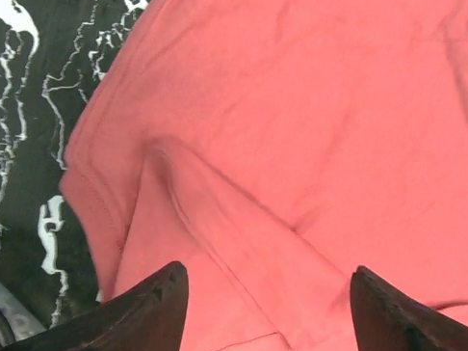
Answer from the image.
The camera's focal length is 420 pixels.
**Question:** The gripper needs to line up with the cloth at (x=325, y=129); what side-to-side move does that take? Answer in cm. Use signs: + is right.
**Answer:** 3.7

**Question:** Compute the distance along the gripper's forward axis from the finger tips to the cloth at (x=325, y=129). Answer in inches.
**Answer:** 5.7

